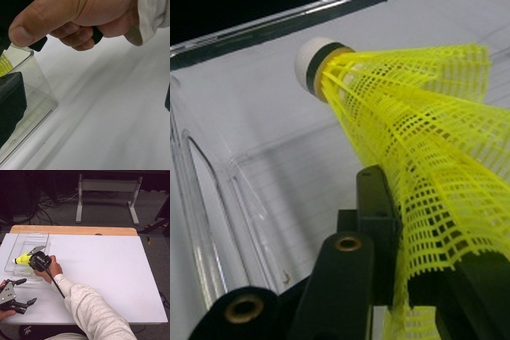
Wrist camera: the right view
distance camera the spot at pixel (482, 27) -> 26.5 cm
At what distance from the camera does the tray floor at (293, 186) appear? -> 18.7 cm
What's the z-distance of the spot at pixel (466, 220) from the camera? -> 7.2 cm
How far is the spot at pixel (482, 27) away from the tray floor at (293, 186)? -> 21.4 cm
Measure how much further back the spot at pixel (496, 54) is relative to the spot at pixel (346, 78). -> 11.0 cm
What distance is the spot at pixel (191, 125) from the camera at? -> 22.1 cm
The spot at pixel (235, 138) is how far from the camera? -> 21.2 cm
